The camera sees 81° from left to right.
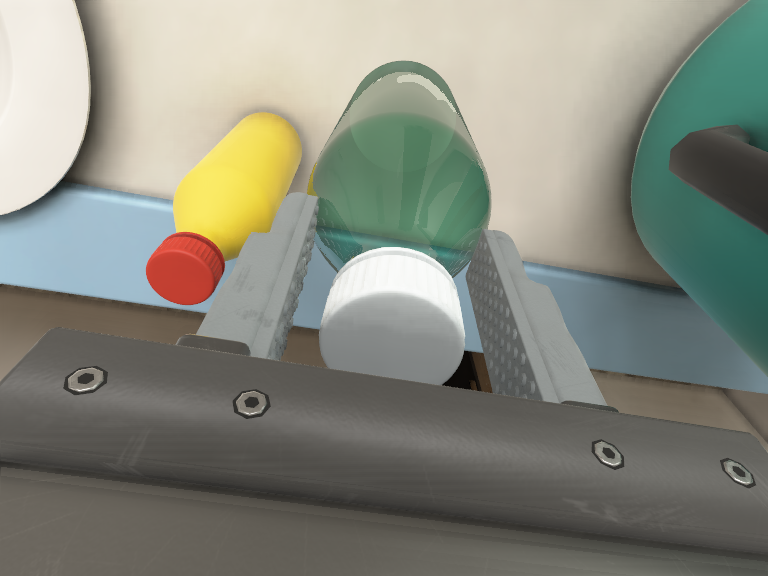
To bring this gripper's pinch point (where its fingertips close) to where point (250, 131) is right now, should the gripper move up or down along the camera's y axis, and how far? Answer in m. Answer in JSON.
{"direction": "up", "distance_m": 0.067}

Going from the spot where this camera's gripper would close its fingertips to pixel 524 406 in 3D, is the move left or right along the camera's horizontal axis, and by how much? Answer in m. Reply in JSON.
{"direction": "right", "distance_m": 0.017}

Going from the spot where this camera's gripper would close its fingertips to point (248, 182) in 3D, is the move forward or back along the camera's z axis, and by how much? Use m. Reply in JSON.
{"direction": "forward", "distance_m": 0.042}

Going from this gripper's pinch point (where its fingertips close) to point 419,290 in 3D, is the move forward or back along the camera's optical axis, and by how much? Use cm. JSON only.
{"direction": "back", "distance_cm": 6.2}

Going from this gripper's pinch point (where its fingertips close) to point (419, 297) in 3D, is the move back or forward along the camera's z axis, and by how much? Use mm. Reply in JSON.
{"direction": "back", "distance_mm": 62}

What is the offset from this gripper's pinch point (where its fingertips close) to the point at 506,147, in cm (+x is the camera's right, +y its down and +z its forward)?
(7.6, -7.5, 14.3)

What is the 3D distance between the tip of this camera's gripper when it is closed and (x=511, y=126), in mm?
178

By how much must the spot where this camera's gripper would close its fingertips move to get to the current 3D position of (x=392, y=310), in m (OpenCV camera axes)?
(-0.002, 0.021, -0.060)

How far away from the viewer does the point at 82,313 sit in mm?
1383

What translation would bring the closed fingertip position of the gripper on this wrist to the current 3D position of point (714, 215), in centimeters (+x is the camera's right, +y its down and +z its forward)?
(15.4, -1.8, 6.2)

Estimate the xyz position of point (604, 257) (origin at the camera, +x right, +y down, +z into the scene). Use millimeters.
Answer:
(168, -23, 342)

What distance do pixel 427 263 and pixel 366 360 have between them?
26mm

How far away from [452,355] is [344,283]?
2.8cm

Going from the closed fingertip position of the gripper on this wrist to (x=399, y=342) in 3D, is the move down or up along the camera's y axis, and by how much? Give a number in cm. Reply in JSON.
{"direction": "down", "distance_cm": 2.9}

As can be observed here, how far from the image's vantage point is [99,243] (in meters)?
0.317

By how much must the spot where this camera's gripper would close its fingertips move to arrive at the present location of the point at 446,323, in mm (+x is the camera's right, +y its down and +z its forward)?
(9, 24, -59)

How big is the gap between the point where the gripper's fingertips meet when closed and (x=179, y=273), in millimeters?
77

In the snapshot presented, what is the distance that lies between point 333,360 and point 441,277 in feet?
0.099

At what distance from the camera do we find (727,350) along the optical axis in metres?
0.384

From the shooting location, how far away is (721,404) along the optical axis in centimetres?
165.1
